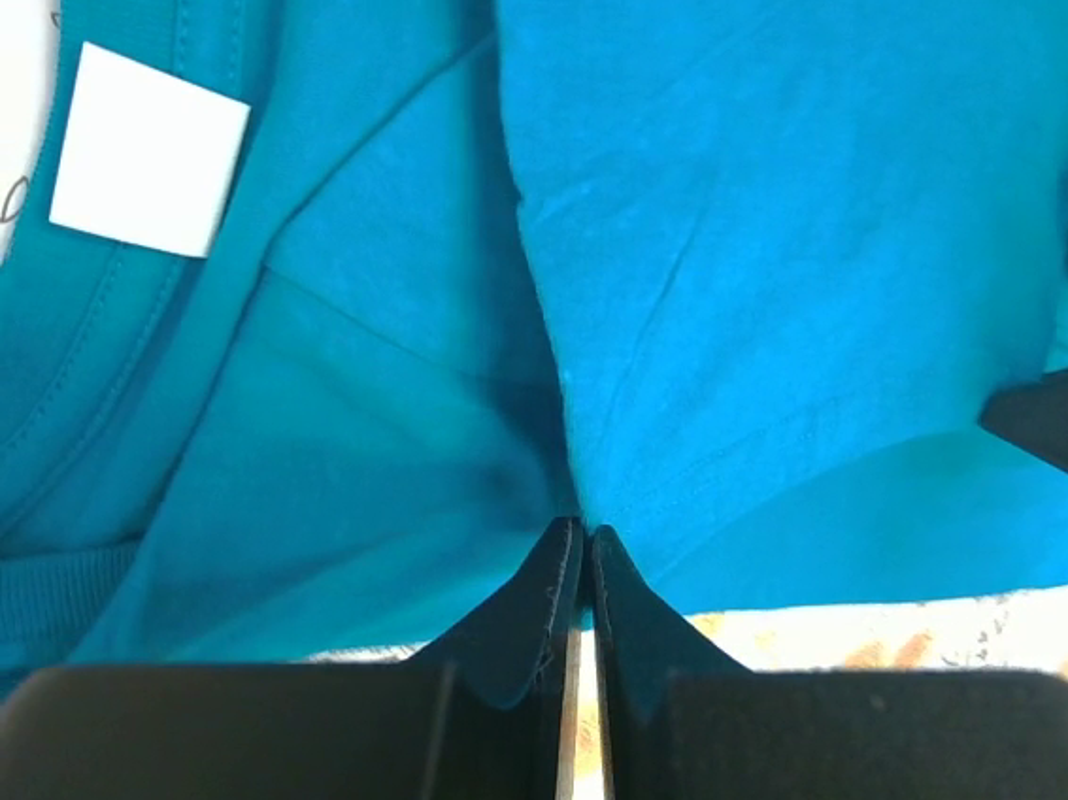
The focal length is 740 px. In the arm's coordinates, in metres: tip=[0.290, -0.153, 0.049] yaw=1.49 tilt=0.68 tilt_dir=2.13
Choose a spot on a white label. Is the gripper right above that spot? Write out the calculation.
White label: at (153, 140)
Spot straight below the gripper: (515, 477)
Offset right in the picture ≈ -0.056 m
Offset up in the picture ≈ 0.076 m
Picture right, in the arm's axes = (cos(yaw), sin(yaw)) = (cos(1.49), sin(1.49)) = (0.081, 0.997)
Picture up, in the arm's axes = (-sin(yaw), cos(yaw)) = (-0.997, 0.081)
Move = offset right × picture right + offset up × picture up = -0.056 × (0.081, 0.997) + 0.076 × (-0.997, 0.081) = (-0.080, -0.050) m
Target = tip + move = (0.290, -0.153) + (-0.080, -0.050) = (0.210, -0.203) m
Distance to move = √((-0.080)² + (-0.050)²) = 0.094 m
Lined up (within 0.02 m)? 0.094 ≥ 0.02, so no
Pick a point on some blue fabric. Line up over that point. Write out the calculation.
Blue fabric: at (689, 266)
Spot straight below the gripper: (515, 477)
Offset right in the picture ≈ 0.046 m
Offset up in the picture ≈ 0.044 m
Picture right, in the arm's axes = (cos(yaw), sin(yaw)) = (cos(1.49), sin(1.49)) = (0.081, 0.997)
Picture up, in the arm's axes = (-sin(yaw), cos(yaw)) = (-0.997, 0.081)
Move = offset right × picture right + offset up × picture up = 0.046 × (0.081, 0.997) + 0.044 × (-0.997, 0.081) = (-0.040, 0.049) m
Target = tip + move = (0.290, -0.153) + (-0.040, 0.049) = (0.250, -0.104) m
Distance to move = √((-0.040)² + 0.049²) = 0.063 m
Lined up to begin with (within 0.02 m)? 0.063 ≥ 0.02, so no
